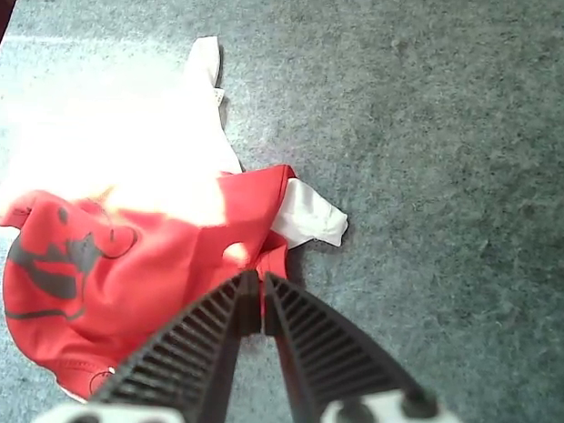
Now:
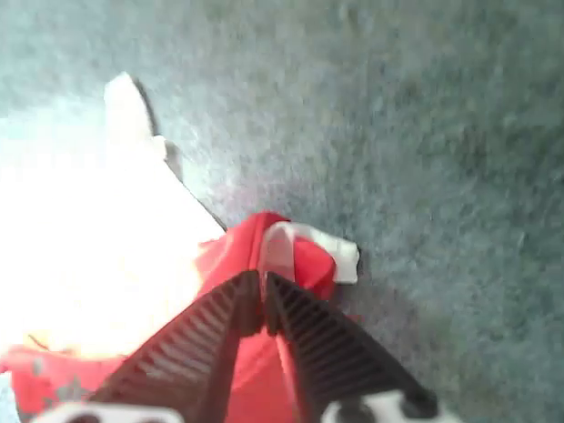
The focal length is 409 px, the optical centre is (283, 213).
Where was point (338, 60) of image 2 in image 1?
[380, 74]
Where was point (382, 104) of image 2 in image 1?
[403, 115]
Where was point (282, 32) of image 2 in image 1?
[344, 43]
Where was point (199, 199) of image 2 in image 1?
[232, 144]
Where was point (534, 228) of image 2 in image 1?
[497, 240]
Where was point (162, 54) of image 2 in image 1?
[246, 32]
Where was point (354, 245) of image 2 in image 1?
[345, 215]
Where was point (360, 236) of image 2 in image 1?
[353, 209]
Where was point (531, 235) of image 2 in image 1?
[493, 245]
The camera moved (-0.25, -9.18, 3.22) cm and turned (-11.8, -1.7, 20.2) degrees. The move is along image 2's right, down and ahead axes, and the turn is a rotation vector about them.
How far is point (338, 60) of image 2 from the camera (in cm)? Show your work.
Match in image 1: (380, 74)
Lens distortion: small
Corrected for the turn = (380, 74) rotated by (11.8, 1.7, -20.2) degrees = (328, -60)
Disparity in y = -60 - 60 = -120 px
Pixels from centre = -60 - 213 = -273 px
Depth = (focal length * move down - pixels from centre * move ahead) / disparity = (409 * (-9.18) - (-273) * 3.22) / (-120) = (-3754.62 - (-879.06)) / (-120) = -2875.56 / (-120) = 24.0 cm
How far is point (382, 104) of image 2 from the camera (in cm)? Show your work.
Match in image 1: (403, 115)
Lens distortion: small
Corrected for the turn = (403, 115) rotated by (11.8, 1.7, -20.2) degrees = (366, -22)
Disparity in y = -22 - 104 = -126 px
Pixels from centre = -22 - 213 = -235 px
Depth = (focal length * move down - pixels from centre * move ahead) / disparity = (409 * (-9.18) - (-235) * 3.22) / (-126) = (-3754.62 - (-756.7)) / (-126) = -2997.92 / (-126) = 23.8 cm
